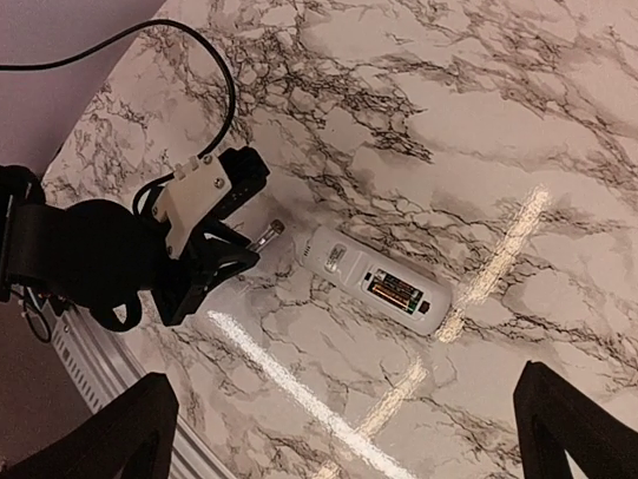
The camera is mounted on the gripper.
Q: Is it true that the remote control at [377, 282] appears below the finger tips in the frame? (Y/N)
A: N.
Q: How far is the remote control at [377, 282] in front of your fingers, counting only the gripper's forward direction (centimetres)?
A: Estimated 21.5 centimetres.
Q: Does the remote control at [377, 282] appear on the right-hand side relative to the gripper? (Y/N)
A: Y
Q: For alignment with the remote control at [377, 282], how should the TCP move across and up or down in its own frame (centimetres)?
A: It's 3.3 centimetres right and 13.7 centimetres down in the gripper's frame.
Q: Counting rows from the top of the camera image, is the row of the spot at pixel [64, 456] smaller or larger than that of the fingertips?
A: The row number is larger for the spot at pixel [64, 456].
